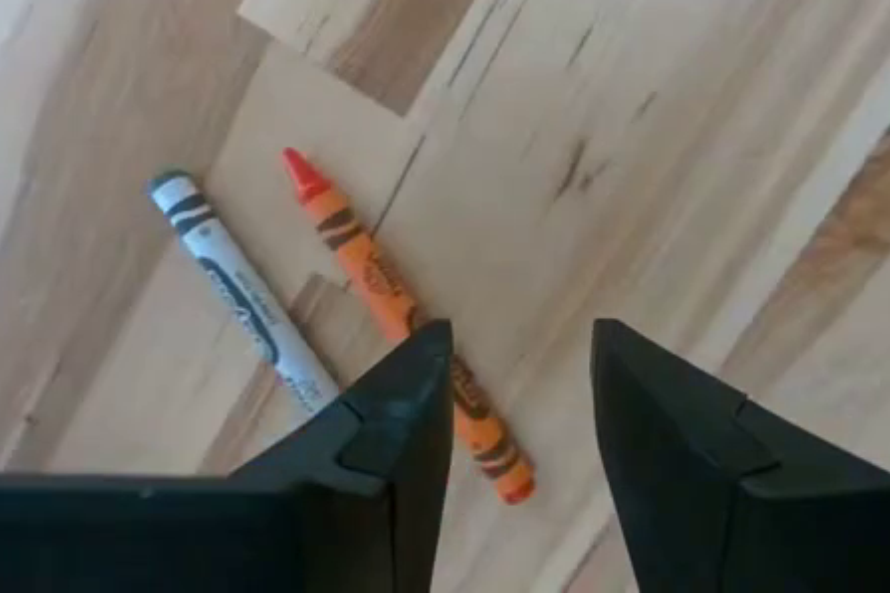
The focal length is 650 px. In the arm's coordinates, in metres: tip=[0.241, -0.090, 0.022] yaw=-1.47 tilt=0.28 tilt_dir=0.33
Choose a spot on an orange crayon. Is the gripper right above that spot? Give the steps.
Orange crayon: pixel (480, 430)
Spot straight below the gripper: (526, 312)
Gap right in the image ≈ -0.010 m
Gap up in the image ≈ -0.027 m
Image right, in the arm's axes = (cos(yaw), sin(yaw)) = (cos(-1.47), sin(-1.47)) = (0.101, -0.995)
Image up, in the arm's axes = (-sin(yaw), cos(yaw)) = (0.995, 0.101)
Move = gap right × image right + gap up × image up = -0.010 × (0.101, -0.995) + (-0.027) × (0.995, 0.101) = (-0.028, 0.007) m
Goal = tip + move = (0.241, -0.090) + (-0.028, 0.007) = (0.213, -0.083) m
Distance to move = √((-0.028)² + 0.007²) = 0.029 m
Lined up (within 0.02 m)? 0.029 ≥ 0.02, so no
